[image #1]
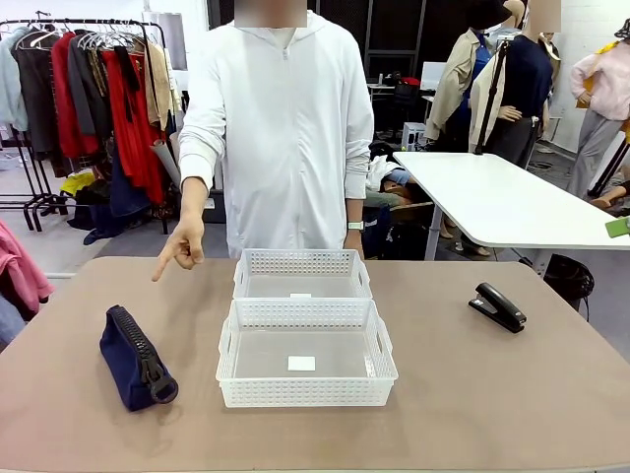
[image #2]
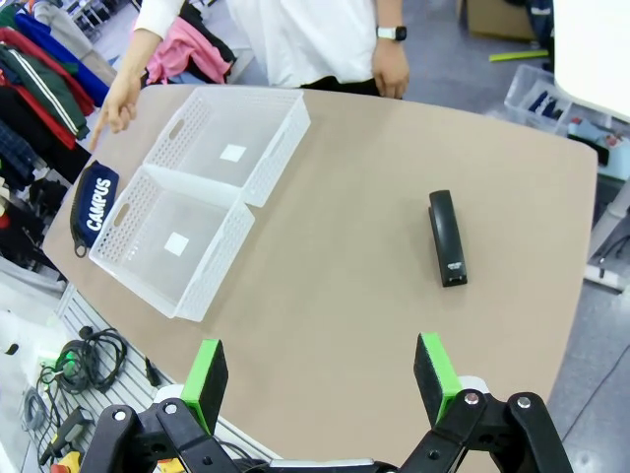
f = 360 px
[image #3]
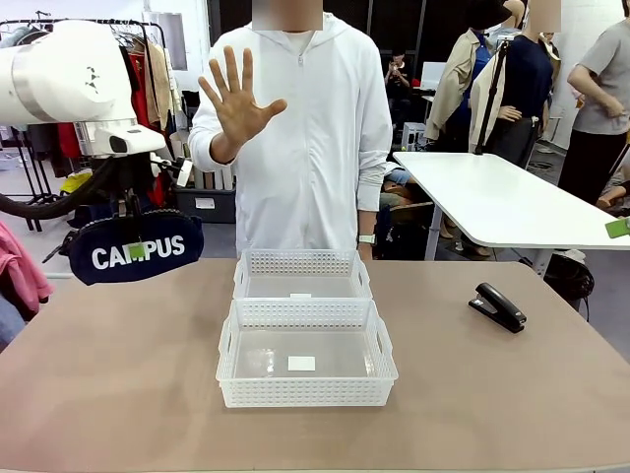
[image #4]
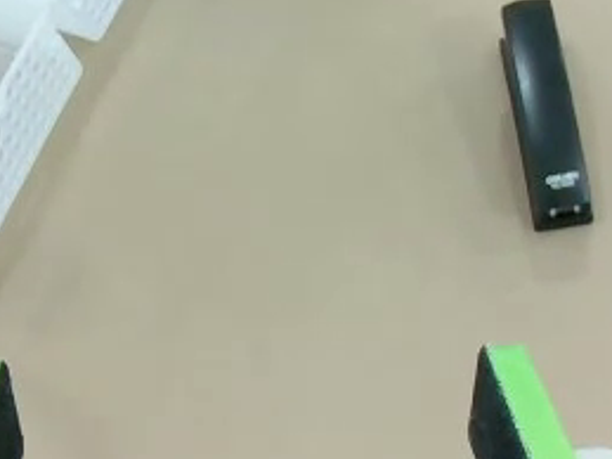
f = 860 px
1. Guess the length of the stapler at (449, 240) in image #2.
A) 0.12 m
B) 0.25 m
A
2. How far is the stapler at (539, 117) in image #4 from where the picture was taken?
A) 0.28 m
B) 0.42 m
B
